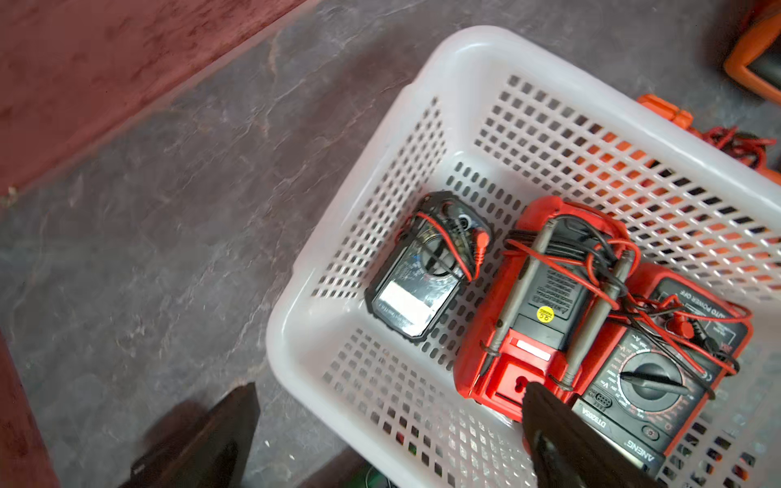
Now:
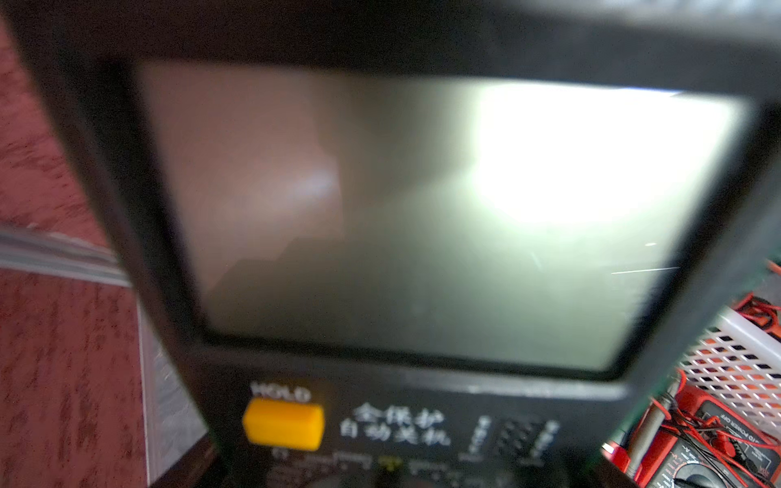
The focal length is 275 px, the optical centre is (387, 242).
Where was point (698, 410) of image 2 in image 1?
[653, 291]
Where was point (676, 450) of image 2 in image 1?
[625, 342]
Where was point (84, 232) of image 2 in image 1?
out of view
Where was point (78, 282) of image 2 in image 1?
out of view
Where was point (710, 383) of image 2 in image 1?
[671, 256]
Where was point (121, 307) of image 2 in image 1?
out of view
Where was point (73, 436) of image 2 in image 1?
out of view
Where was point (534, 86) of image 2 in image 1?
out of view
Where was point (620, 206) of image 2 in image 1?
out of view
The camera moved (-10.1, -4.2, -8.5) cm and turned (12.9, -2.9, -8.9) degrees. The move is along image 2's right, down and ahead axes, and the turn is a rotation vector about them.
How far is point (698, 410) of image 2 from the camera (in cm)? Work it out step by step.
In image 1: (653, 291)
Lens distortion: small, but non-square pixels can throw off triangulation
Depth by eye ≈ 27.5 cm
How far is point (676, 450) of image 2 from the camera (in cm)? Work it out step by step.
In image 1: (625, 342)
Lens distortion: small, but non-square pixels can throw off triangulation
Depth by eye ≈ 27.0 cm
